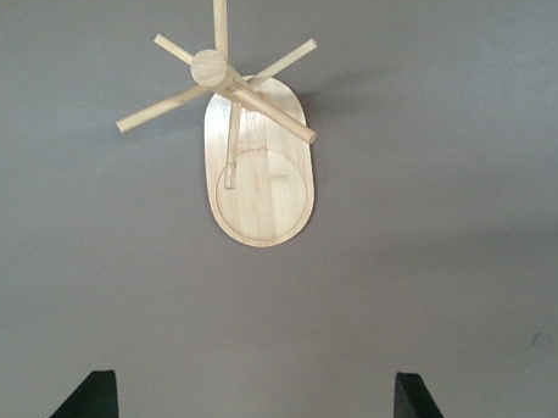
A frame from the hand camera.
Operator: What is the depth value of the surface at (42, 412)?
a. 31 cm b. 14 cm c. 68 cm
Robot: c.
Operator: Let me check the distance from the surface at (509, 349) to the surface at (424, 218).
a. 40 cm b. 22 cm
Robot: b.
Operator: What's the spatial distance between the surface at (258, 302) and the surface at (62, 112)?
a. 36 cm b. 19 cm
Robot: a.
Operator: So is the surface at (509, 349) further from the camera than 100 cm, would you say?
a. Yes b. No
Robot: b.
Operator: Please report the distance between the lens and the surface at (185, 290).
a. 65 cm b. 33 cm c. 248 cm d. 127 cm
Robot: a.
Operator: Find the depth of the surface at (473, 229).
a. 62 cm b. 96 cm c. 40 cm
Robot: a.
